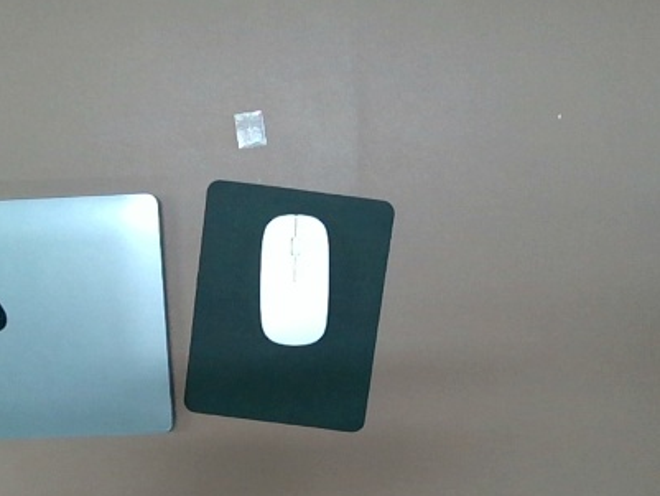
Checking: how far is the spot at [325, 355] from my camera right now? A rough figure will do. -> 561 millimeters
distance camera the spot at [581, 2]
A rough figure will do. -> 563 millimeters
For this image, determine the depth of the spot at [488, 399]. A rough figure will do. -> 571 millimeters
